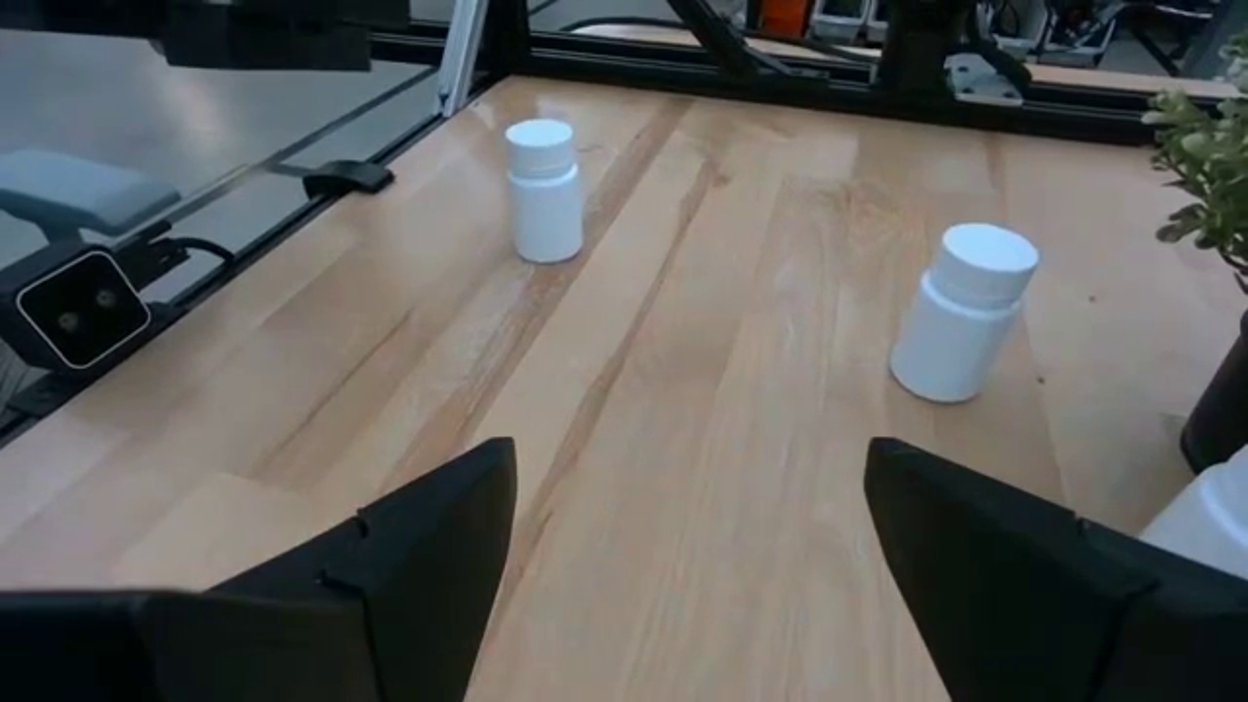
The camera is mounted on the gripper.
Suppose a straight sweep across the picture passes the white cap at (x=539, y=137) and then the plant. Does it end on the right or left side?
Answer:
Right
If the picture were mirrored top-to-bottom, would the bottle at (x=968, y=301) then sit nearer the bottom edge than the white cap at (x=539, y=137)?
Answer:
No
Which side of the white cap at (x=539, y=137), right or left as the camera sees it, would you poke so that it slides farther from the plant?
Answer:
Right
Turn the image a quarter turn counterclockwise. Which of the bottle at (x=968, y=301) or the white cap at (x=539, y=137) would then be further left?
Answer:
The white cap
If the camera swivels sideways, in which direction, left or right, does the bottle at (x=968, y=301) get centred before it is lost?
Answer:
Right
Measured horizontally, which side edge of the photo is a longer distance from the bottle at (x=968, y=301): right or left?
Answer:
Left
